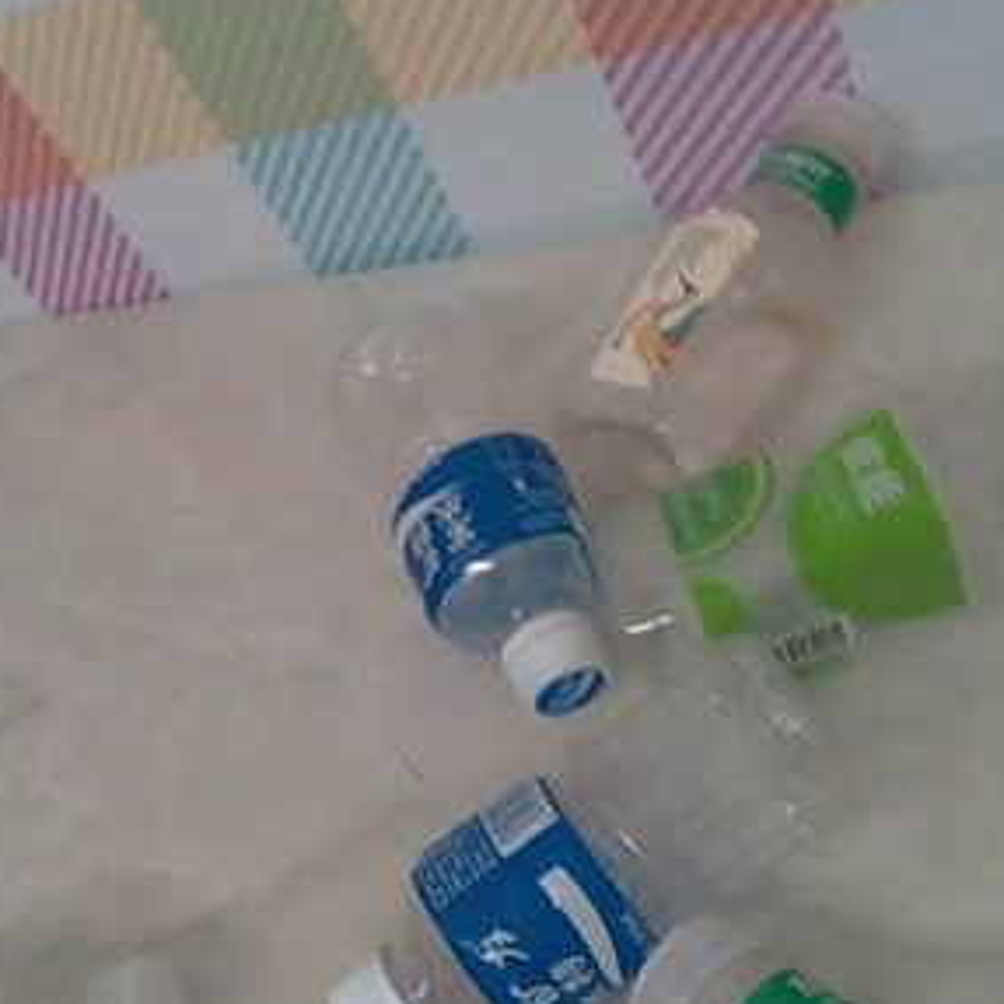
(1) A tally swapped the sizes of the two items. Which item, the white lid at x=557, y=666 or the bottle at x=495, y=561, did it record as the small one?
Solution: the bottle
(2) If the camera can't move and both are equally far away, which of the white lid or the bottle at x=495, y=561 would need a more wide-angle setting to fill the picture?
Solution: the bottle
